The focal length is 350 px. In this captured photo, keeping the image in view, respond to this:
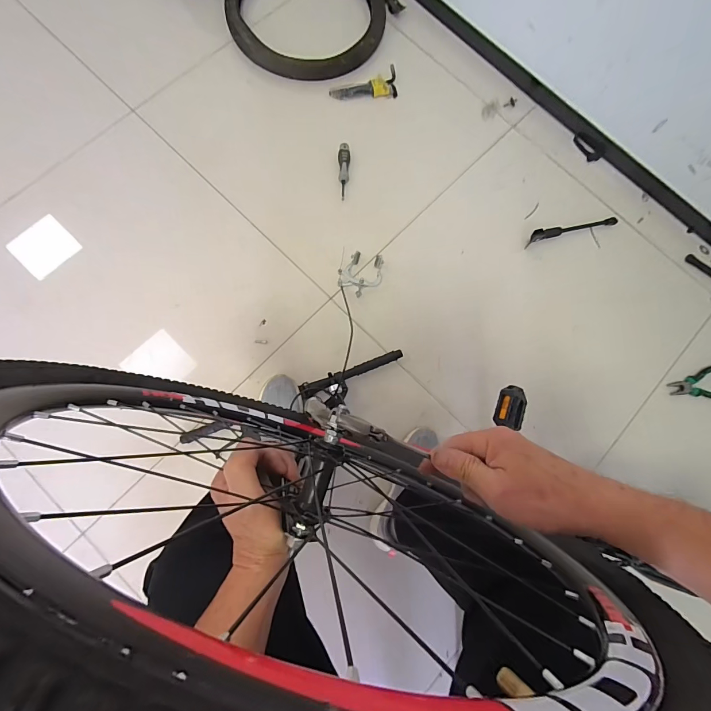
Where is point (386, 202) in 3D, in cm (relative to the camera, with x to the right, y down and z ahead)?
(8.8, -42.9, 98.4)

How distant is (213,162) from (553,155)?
97.7 cm

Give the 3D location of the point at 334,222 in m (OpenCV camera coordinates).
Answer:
(-0.058, -0.371, 0.979)

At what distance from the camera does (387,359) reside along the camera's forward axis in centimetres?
89.1

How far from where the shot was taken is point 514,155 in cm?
102.1

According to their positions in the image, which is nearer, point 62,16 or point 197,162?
point 197,162

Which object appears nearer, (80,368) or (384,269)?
(80,368)

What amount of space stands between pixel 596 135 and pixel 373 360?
0.925 metres

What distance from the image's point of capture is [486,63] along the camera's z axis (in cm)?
103.8

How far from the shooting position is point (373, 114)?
100.8 centimetres

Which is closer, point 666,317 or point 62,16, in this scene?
point 666,317

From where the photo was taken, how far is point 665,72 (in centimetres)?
82.6

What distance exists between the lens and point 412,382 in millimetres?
926

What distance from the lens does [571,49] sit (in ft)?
3.005

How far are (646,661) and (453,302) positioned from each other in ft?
2.801

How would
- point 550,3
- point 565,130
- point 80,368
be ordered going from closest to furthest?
point 80,368
point 550,3
point 565,130

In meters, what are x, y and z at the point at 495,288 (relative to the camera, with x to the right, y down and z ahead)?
(0.385, -0.186, 0.966)

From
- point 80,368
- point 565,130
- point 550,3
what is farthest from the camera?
point 565,130

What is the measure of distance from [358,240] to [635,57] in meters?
0.784

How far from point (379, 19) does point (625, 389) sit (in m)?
1.278

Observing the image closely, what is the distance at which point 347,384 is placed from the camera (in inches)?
34.92

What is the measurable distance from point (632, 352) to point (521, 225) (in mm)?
460

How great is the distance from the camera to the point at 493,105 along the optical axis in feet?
3.401
